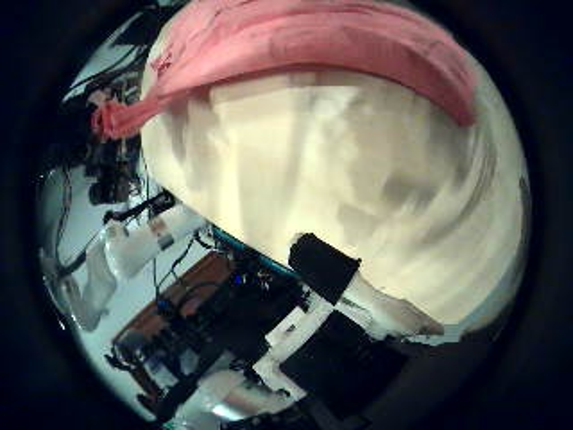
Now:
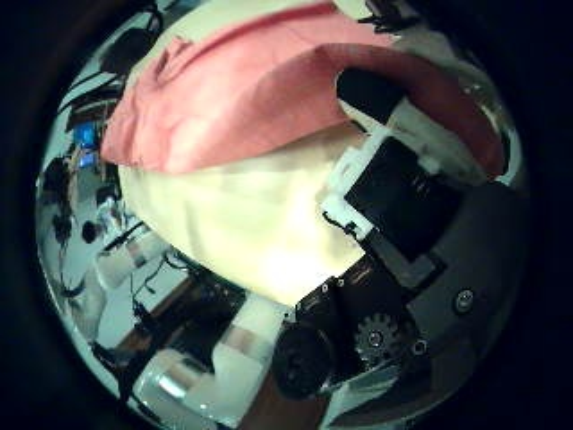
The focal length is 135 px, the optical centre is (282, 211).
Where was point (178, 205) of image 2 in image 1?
[239, 164]
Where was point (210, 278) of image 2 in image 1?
[252, 264]
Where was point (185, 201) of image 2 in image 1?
[258, 157]
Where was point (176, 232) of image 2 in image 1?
[225, 205]
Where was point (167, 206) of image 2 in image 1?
[215, 169]
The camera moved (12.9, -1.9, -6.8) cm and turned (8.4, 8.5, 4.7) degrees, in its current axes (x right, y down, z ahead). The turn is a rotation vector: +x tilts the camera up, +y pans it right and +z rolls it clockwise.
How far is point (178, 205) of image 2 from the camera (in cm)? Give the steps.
In image 1: (239, 164)
Lens distortion: too large to triangulate
Depth: about 23.6 cm
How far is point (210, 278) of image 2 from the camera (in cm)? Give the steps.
In image 1: (252, 264)
Lens distortion: too large to triangulate
Depth: about 37.6 cm
